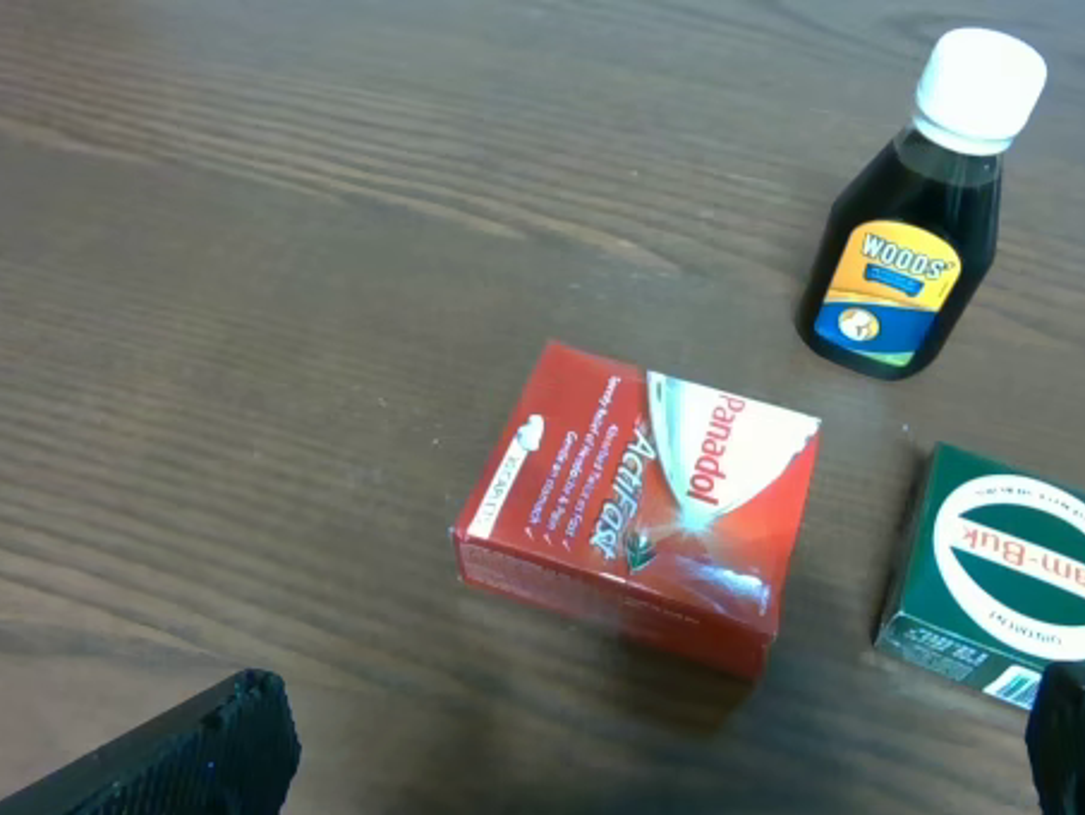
Calling sorted(objects, key=lambda o: o.y) on pixel coordinates with y pointing down, which is first, the smooth white cap near (985,70) or the bottle near (911,236)?
the smooth white cap
To crop the bottle near (911,236) out of the photo while keeping the smooth white cap near (985,70), which edge should you trim from: top or bottom?
bottom
